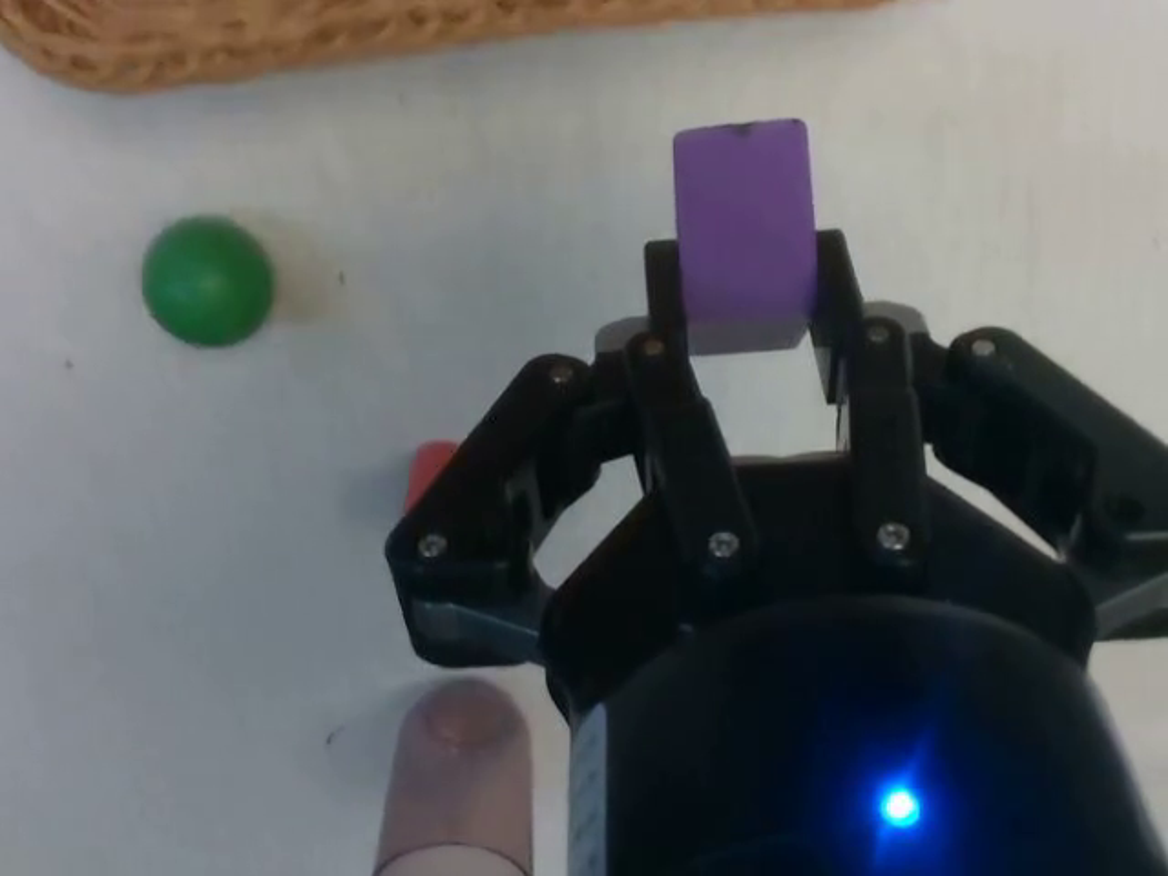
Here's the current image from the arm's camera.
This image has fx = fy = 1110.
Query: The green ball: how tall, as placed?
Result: 3.9 centimetres
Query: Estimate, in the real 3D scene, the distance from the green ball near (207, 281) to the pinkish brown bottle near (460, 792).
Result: 23.8 centimetres
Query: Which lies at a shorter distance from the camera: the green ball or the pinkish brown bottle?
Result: the green ball
